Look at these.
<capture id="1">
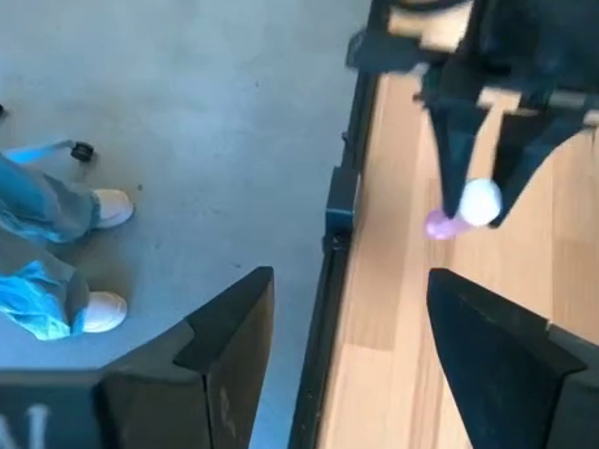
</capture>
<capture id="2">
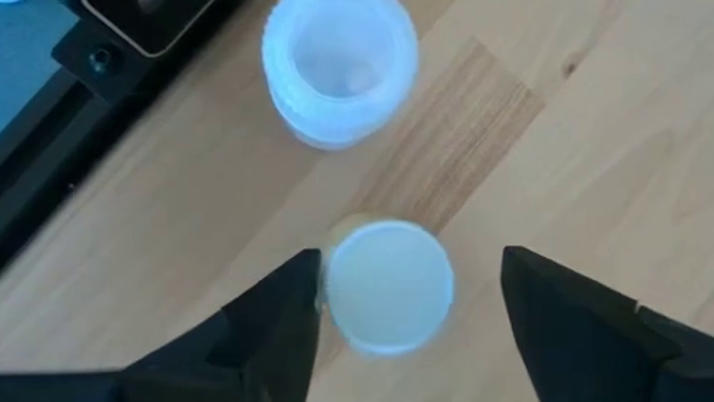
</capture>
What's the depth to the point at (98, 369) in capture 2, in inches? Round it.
6
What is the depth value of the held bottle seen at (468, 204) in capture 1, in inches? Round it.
10
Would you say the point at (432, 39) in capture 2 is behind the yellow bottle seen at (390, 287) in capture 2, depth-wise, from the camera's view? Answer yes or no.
yes
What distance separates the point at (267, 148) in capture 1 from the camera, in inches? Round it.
53
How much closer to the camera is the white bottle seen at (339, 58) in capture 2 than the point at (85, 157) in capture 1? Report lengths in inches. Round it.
49
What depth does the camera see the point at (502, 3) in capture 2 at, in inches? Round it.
6
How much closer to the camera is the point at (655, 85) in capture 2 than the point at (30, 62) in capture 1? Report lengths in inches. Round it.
53
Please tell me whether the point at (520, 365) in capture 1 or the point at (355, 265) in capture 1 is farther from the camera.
point at (355, 265) in capture 1
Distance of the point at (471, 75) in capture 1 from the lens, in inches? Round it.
9
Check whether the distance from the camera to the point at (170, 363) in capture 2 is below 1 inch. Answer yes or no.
no
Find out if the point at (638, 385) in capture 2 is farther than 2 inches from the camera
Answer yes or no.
yes
